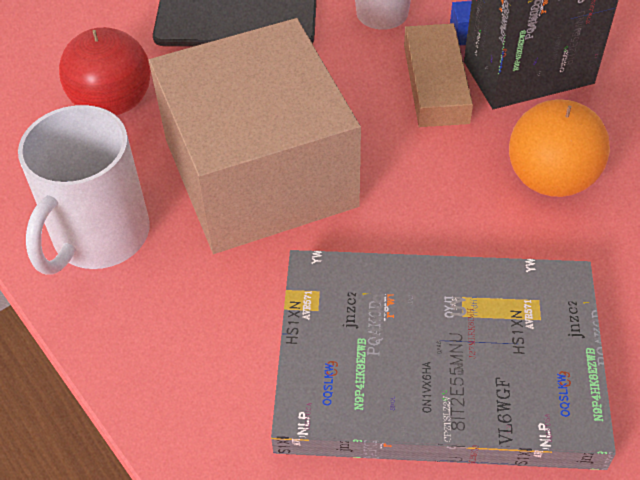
Checking the mug at x=87, y=207 against pixel x=434, y=172, the farther from the camera turns out to be pixel x=434, y=172.
Checking the book at x=442, y=361 against pixel x=572, y=14, the farther from the camera turns out to be pixel x=572, y=14.
Checking pixel x=400, y=395 against pixel x=185, y=173, the farther from the camera turns out to be pixel x=185, y=173.
